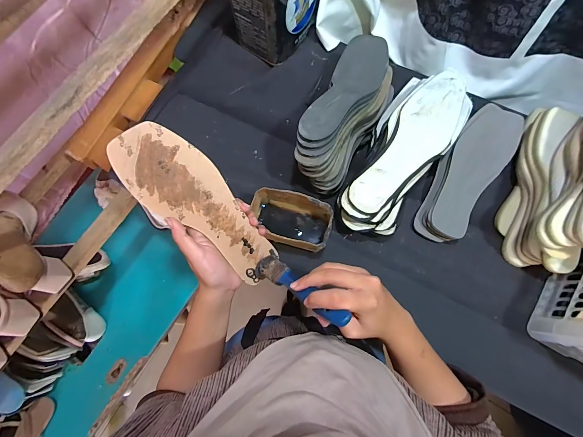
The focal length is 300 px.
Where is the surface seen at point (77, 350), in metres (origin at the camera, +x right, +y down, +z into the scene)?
(-0.526, 0.325, 0.734)

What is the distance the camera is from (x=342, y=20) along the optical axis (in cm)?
59.5

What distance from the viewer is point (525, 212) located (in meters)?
0.481

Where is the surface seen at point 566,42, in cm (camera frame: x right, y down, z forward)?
(55.0, -35.2, 59.8)

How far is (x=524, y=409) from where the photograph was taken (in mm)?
472

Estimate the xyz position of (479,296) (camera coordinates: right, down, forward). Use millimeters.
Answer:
(296, 124, 472)

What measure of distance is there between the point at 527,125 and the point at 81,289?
3.450 feet

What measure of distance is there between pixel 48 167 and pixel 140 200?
0.418 meters

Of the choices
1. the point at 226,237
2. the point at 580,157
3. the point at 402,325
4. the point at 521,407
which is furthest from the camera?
the point at 521,407

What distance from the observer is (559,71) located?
2.130ft

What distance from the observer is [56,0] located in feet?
2.421

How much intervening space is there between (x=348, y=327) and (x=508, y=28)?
0.652 metres

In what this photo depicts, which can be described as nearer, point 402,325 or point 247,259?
point 402,325

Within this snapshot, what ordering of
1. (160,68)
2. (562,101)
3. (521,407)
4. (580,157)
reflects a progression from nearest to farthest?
(580,157), (521,407), (160,68), (562,101)

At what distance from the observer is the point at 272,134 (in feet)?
1.880

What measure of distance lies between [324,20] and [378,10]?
13.8 centimetres

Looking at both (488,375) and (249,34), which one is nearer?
(488,375)

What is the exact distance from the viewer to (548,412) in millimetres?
464

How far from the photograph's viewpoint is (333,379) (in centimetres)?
28.1

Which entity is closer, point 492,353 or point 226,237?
point 226,237

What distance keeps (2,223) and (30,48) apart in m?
0.524

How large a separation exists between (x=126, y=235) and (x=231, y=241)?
0.543 m

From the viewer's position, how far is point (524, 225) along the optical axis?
0.475 metres
